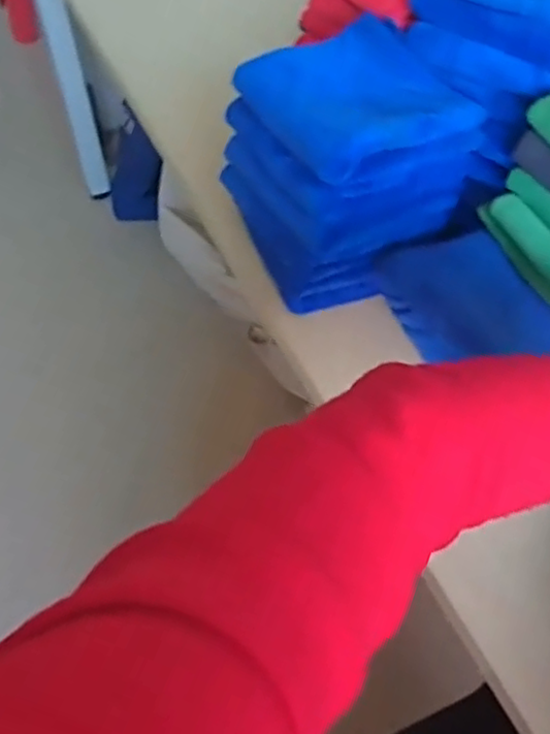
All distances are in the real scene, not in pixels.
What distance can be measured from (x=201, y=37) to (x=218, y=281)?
619 mm

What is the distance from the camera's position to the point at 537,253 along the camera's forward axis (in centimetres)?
53.2

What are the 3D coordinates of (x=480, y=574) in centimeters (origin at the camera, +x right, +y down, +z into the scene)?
(13.5, 13.2, 45.7)

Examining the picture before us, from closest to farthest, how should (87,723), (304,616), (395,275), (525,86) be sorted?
1. (87,723)
2. (304,616)
3. (525,86)
4. (395,275)

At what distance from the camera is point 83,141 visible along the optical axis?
1.762 meters

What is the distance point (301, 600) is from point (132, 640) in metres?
0.050

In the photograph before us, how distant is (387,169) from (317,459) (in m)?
0.361

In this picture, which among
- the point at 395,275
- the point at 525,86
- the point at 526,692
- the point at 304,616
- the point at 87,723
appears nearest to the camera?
the point at 87,723

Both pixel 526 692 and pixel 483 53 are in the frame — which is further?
pixel 483 53

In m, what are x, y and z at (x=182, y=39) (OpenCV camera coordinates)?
(-0.233, -0.820, 1.660)

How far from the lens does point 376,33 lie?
58.7 cm

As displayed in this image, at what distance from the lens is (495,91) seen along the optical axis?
0.536 meters

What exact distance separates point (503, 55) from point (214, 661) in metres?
0.511

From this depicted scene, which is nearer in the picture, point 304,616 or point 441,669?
point 304,616

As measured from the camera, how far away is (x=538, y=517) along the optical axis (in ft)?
1.533

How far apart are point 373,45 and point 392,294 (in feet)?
0.739

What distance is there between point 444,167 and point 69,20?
1.378m

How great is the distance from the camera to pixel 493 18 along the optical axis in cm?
52.0

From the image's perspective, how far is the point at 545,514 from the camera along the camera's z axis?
1.539 feet

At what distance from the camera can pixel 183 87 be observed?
171.8 cm

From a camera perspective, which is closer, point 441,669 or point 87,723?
point 87,723

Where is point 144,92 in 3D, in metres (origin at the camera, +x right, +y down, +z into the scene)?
(-0.332, -0.707, 1.732)

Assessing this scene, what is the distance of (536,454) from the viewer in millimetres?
305
